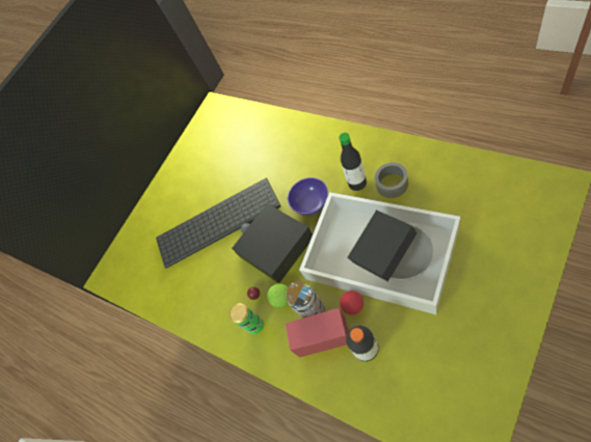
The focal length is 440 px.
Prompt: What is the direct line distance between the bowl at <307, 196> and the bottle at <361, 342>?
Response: Roughly 1.8 feet in a straight line.

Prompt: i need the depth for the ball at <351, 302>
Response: Estimated at 3.8 feet.

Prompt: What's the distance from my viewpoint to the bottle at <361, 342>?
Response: The bottle at <361, 342> sits about 3.4 feet away.

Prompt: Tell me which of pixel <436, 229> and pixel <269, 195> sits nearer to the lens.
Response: Going with pixel <436, 229>.

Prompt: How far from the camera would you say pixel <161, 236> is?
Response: It's about 5.0 feet away.

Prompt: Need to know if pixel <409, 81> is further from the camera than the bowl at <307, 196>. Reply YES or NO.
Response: YES

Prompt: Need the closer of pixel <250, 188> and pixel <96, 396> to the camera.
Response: Pretty sure it's pixel <250, 188>.

